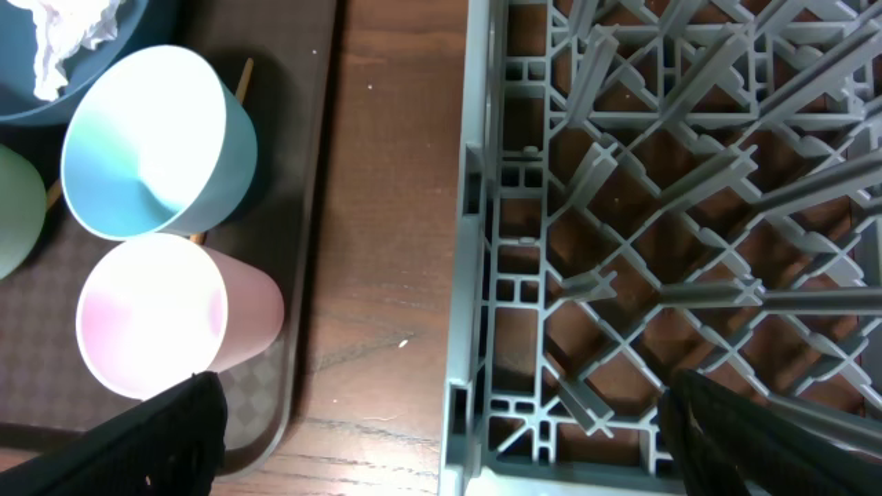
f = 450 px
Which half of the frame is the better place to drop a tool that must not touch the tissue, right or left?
right
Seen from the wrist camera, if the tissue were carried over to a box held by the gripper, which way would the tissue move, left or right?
right
